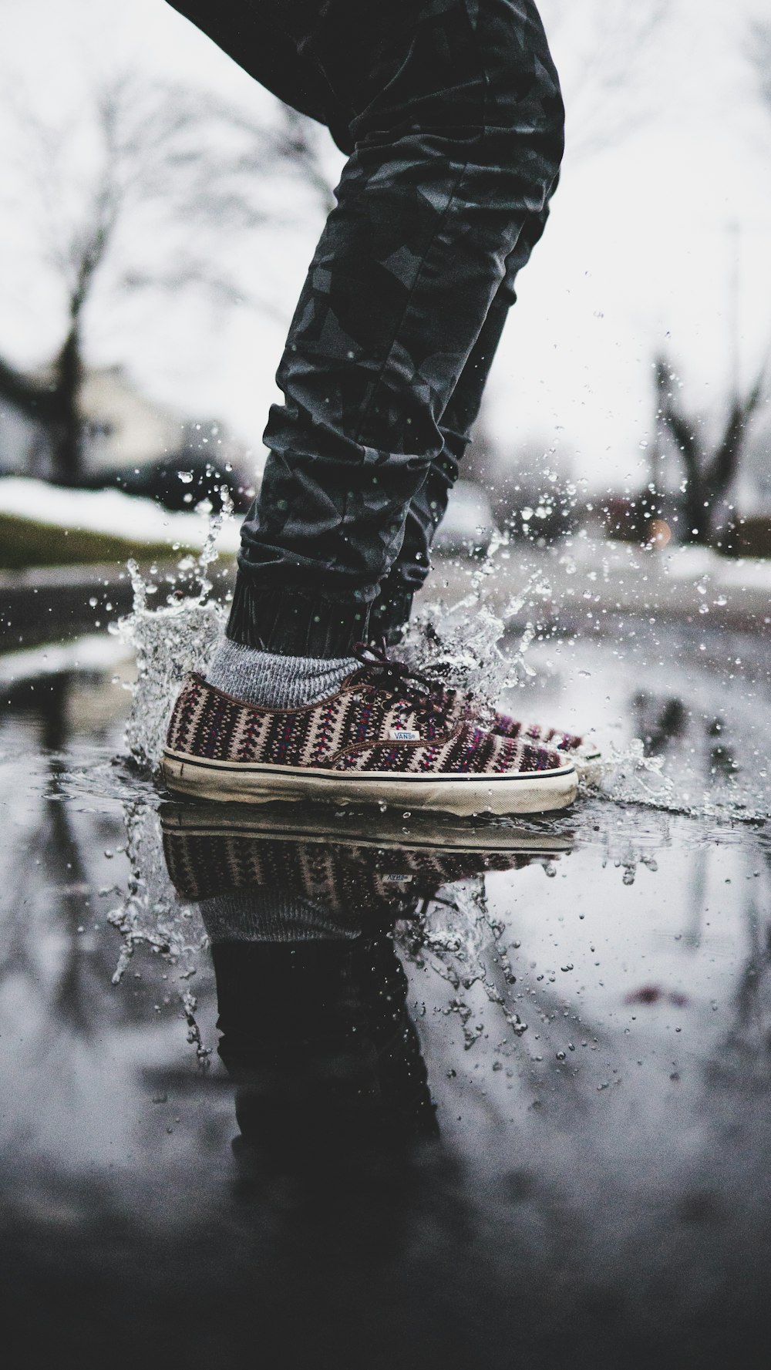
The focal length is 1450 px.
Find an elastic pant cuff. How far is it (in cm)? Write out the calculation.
Pixel: (294, 622)
Edge pixels: (230, 613), (366, 632)
Span in the image = √((366 − 230)² + (632 − 613)²) = 137 px
Actual span ≈ 9.5 cm
Distance = focal length × actual span / span in the image = 1450 × 9.5 / 137 = 100.5 cm
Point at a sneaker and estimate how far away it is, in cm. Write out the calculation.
Pixel: (361, 748)
Edge pixels: (167, 736), (574, 769)
Span in the image = √((574 − 167)² + (769 − 736)²) = 408 px
Actual span ≈ 28.5 cm
Distance = focal length × actual span / span in the image = 1450 × 28.5 / 408 = 101.3 cm
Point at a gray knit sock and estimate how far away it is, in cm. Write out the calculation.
Pixel: (277, 675)
Edge pixels: (207, 671), (356, 669)
Span in the image = √((356 − 207)² + (671 − 669)²) = 149 px
Actual span ≈ 10.5 cm
Distance = focal length × actual span / span in the image = 1450 × 10.5 / 149 = 102.2 cm
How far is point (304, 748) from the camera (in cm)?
101.0
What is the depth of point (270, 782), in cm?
101.2
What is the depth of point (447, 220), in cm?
95.5
